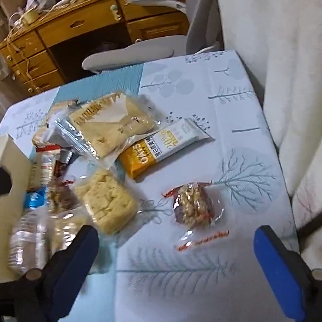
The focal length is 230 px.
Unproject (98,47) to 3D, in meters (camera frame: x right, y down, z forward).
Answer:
(-0.483, -0.860, 1.523)

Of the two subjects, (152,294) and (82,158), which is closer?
(152,294)

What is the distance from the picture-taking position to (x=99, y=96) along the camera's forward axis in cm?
45.9

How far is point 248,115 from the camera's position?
0.339 meters

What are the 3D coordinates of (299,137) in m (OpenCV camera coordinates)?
(0.136, -0.024, 0.194)

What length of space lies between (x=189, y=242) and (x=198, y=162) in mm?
112

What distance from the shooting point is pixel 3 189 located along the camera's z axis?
0.094m

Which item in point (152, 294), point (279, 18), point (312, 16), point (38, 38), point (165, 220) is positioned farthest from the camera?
point (38, 38)

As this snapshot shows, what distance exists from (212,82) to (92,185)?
27.7 cm

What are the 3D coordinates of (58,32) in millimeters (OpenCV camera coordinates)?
(-564, -688, 985)

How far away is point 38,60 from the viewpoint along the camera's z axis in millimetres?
1117

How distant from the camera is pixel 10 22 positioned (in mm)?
1045

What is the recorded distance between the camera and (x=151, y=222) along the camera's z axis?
28.3 cm

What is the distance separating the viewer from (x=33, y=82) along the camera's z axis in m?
1.249

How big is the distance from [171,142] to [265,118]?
0.160m

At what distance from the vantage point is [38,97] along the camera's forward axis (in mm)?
537

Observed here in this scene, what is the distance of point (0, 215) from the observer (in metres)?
0.272

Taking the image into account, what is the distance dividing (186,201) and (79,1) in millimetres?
1183

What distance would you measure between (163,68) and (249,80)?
0.602ft

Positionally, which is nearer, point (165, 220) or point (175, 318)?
point (175, 318)

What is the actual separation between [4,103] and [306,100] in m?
1.664

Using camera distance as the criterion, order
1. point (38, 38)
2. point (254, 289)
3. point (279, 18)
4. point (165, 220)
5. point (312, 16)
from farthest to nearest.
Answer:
1. point (38, 38)
2. point (165, 220)
3. point (254, 289)
4. point (279, 18)
5. point (312, 16)

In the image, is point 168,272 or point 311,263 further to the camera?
point 168,272
